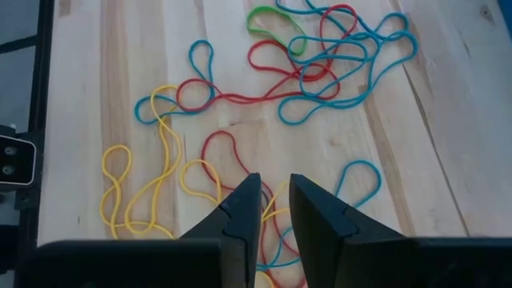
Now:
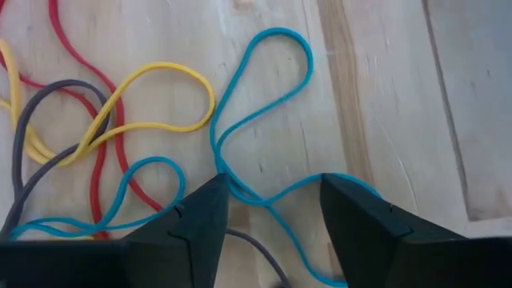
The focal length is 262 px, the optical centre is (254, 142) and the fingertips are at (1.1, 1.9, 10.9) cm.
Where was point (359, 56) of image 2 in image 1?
[400, 170]
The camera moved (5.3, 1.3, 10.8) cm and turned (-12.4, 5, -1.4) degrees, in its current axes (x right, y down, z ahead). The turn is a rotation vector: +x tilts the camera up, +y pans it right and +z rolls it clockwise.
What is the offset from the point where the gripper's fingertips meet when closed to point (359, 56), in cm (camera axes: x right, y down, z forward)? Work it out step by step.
In image 1: (400, 170)
Lens distortion: small
With the camera's turn undone = (400, 170) rotated by (12.4, -5, 1.4) degrees = (371, 116)
Parallax in y = 116 - 56 = 60 px
Pixels from centre = 116 - 142 = -26 px
Depth = (focal length * move down - pixels from centre * move ahead) / parallax = (262 * 1.3 - (-26) * 10.8) / 60 = (340.6 - (-280.8)) / 60 = 621.4 / 60 = 10.4 cm
Right of the camera = (x - centre x) * depth / focal length = (359 - 254) * 10.4 / 262 = 4.2 cm
Down from the camera = (y - centre y) * depth / focal length = (56 - 142) * 10.4 / 262 = -3.4 cm
From the fingertips = (right, down, depth) - fingertips = (4.2, -3.4, 10.4) - (1.1, 1.9, 10.9) = (3.1, -5.3, -0.5) cm
If I closed now, would that point be between the fingertips? no
